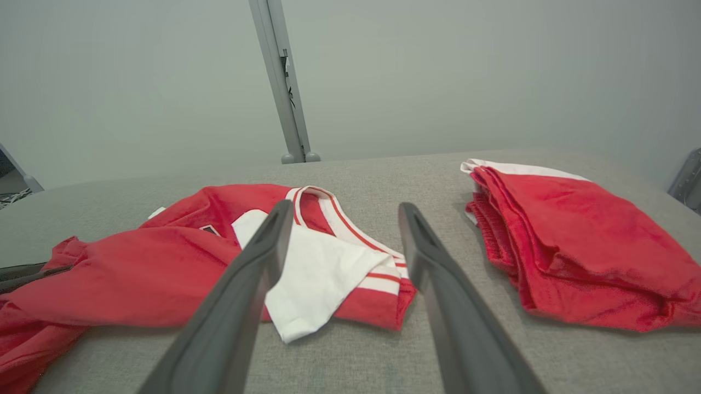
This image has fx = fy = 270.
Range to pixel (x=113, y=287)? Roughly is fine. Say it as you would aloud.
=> One hundred ninety-four millimetres
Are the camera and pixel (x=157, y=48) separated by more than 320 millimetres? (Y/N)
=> Y
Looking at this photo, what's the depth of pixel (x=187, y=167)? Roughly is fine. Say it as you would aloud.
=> Seven hundred eighty-one millimetres
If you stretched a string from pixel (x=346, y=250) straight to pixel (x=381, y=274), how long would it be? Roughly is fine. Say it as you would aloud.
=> Thirty-six millimetres
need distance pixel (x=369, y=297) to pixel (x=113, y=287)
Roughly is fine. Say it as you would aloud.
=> One hundred ninety-two millimetres
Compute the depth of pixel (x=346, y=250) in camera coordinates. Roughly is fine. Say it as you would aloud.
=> Two hundred eight millimetres
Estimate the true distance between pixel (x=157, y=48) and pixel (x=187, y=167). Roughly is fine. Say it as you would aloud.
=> Three hundred seventeen millimetres
